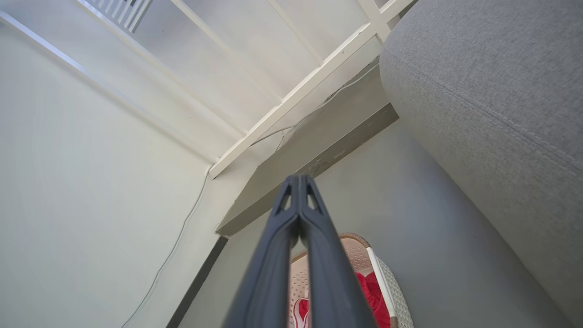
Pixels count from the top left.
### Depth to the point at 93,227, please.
0.761m

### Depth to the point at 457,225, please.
0.427m

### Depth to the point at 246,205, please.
0.963m

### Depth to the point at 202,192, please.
0.976m

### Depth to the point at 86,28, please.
0.709m

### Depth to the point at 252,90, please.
0.867m

